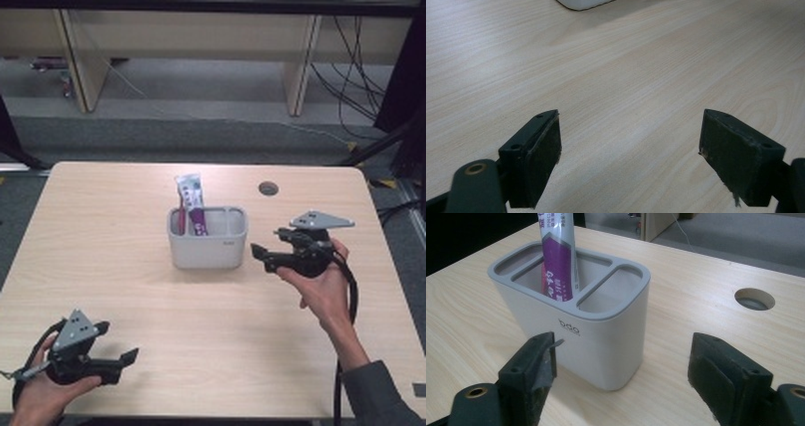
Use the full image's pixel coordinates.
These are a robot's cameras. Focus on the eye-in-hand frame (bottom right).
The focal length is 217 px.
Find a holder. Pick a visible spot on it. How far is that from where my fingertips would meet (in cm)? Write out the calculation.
Where the fingertips would meet: pixel (619, 343), depth ≈ 11.2 cm
Holder: pixel (591, 335), depth ≈ 16.0 cm
Ahead = object depth - fingertip depth = 16.0 - 11.2 = 4.8 cm
Right of the fingertips ≈ -1.7 cm
Down from the fingertips ≈ -0.3 cm
Straight-line distance = sqrt(ahead^2 + right^2 + down^2) = sqrt(4.8^2 + (-1.7)^2 + (-0.3)^2) = 5.1 cm
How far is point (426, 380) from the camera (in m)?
0.267
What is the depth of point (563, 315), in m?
0.159
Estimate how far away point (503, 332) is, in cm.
30.9
